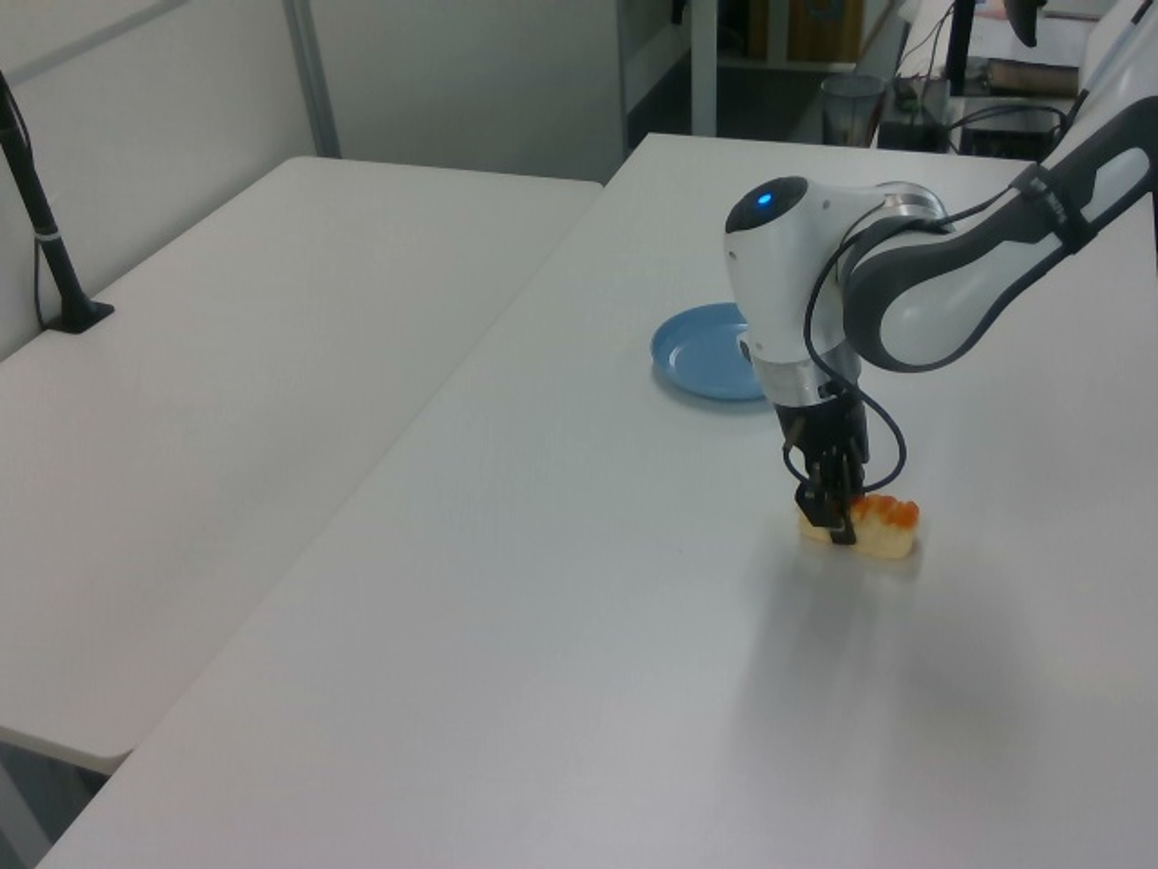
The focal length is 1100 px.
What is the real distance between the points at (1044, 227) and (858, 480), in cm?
35.9
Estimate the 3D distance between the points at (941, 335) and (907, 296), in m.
0.039
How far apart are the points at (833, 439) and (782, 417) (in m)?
0.047
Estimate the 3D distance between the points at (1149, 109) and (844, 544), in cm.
45.8
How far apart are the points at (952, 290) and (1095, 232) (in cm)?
10.4
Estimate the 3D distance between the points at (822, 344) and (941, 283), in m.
0.142
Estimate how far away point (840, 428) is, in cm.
94.9
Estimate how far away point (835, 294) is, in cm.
88.3
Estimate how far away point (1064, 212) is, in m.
0.747
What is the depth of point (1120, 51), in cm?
74.7
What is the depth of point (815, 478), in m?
0.973
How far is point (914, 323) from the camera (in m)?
0.775
